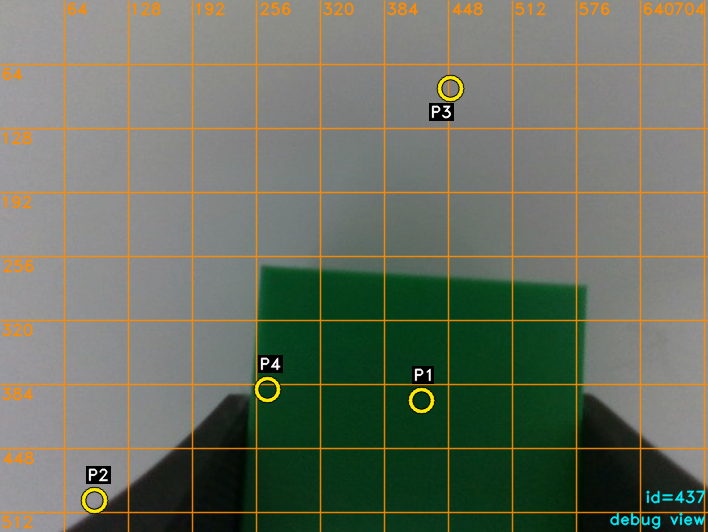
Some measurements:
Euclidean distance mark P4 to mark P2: 6.7cm
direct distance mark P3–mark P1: 7.7cm
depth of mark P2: 14.7cm
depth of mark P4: 10.6cm
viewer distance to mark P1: 10.6cm
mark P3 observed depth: 15.1cm
